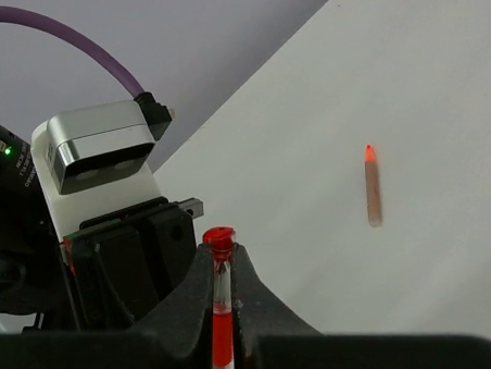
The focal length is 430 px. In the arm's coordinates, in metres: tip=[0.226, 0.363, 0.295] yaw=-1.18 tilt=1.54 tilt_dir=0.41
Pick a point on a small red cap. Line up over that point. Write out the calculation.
Small red cap: at (221, 238)
Spot straight below the gripper: (224, 256)
Gap right in the picture ≈ 0.004 m
Gap up in the picture ≈ 0.002 m
Picture right, in the arm's axes = (cos(yaw), sin(yaw)) = (cos(-1.18), sin(-1.18)) = (0.381, -0.925)
Picture up, in the arm's axes = (-sin(yaw), cos(yaw)) = (0.925, 0.381)
Move = gap right · picture right + gap up · picture up = 0.004 · (0.381, -0.925) + 0.002 · (0.925, 0.381) = (0.003, -0.003) m
Target = tip + move = (0.226, 0.363) + (0.003, -0.003) = (0.229, 0.360) m
Length of the move = √(0.003² + (-0.003)²) = 0.004 m
Lined up before the move (within 0.02 m)? 0.004 < 0.02, so yes
